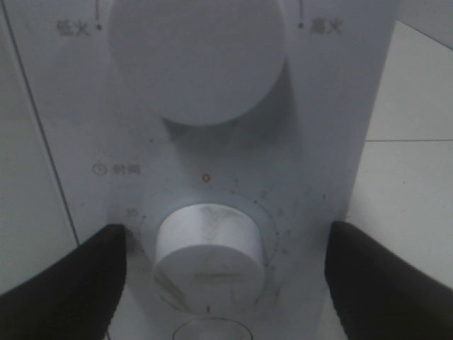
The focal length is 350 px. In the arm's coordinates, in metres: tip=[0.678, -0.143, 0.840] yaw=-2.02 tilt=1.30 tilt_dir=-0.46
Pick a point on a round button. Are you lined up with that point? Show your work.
Round button: at (209, 329)
Where the gripper would land if lowered straight down: (227, 248)
Error right in the picture ≈ -0.006 m
Error up in the picture ≈ 0.001 m
Picture right, in the arm's axes = (cos(yaw), sin(yaw)) = (cos(-2.02), sin(-2.02)) = (-0.434, -0.901)
Picture up, in the arm's axes = (-sin(yaw), cos(yaw)) = (0.901, -0.434)
Move = error right × picture right + error up × picture up = -0.006 × (-0.434, -0.901) + 0.001 × (0.901, -0.434) = (0.004, 0.005) m
Target = tip + move = (0.678, -0.143) + (0.004, 0.005) = (0.682, -0.138) m
Length of the move = √(0.004² + 0.005²) = 0.006 m
Lined up (within 0.02 m)? 0.006 < 0.02, so yes
